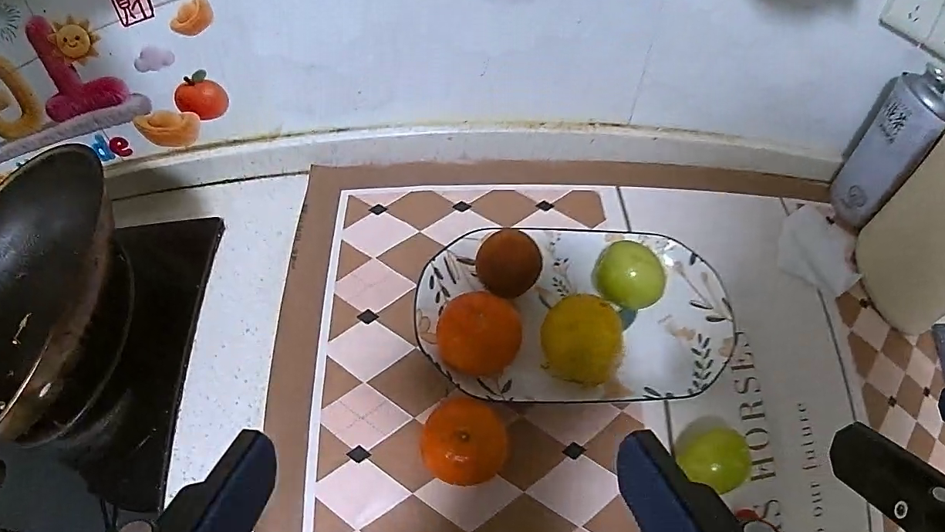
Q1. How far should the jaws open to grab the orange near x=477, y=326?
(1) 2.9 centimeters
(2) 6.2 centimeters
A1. (2)

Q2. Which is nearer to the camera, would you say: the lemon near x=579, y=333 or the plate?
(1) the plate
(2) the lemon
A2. (2)

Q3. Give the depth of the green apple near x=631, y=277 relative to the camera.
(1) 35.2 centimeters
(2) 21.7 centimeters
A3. (1)

